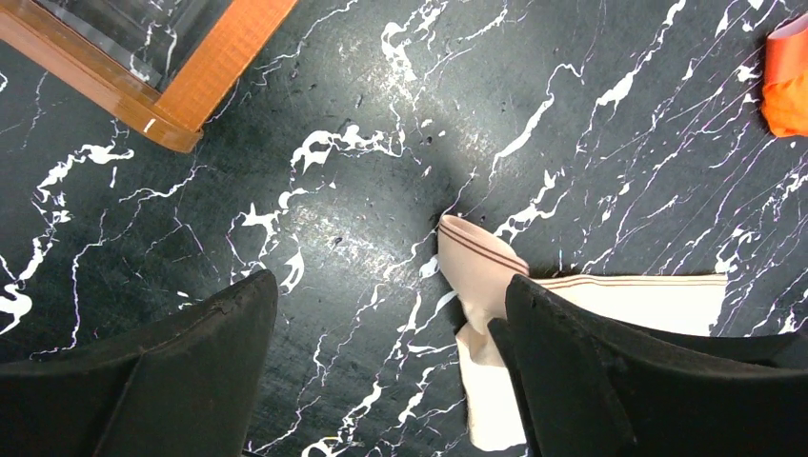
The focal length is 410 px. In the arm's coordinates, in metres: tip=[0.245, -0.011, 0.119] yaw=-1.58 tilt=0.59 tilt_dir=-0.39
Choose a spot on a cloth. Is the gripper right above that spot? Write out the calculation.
Cloth: pixel (783, 107)
Going straight down, the gripper lands at: (349, 206)
Error right in the picture ≈ 0.298 m
Error up in the picture ≈ 0.057 m
Picture right, in the arm's axes = (cos(yaw), sin(yaw)) = (cos(-1.58), sin(-1.58)) = (-0.009, -1.000)
Picture up, in the arm's axes = (-sin(yaw), cos(yaw)) = (1.000, -0.009)
Move = error right * picture right + error up * picture up = 0.298 * (-0.009, -1.000) + 0.057 * (1.000, -0.009) = (0.054, -0.299) m
Target = tip + move = (0.245, -0.011) + (0.054, -0.299) = (0.299, -0.310) m
Distance to move = sqrt(0.054^2 + (-0.299)^2) = 0.304 m
Lined up (within 0.02 m)? 0.304 >= 0.02, so no
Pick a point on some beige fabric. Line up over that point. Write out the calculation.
Beige fabric: pixel (672, 304)
Going straight down, the gripper lands at: (349, 206)
Error right in the picture ≈ 0.262 m
Error up in the picture ≈ -0.098 m
Picture right, in the arm's axes = (cos(yaw), sin(yaw)) = (cos(-1.58), sin(-1.58)) = (-0.009, -1.000)
Picture up, in the arm's axes = (-sin(yaw), cos(yaw)) = (1.000, -0.009)
Move = error right * picture right + error up * picture up = 0.262 * (-0.009, -1.000) + (-0.098) * (1.000, -0.009) = (-0.100, -0.261) m
Target = tip + move = (0.245, -0.011) + (-0.100, -0.261) = (0.145, -0.272) m
Distance to move = sqrt((-0.100)^2 + (-0.261)^2) = 0.280 m
Lined up to begin with (within 0.02 m)? 0.280 >= 0.02, so no
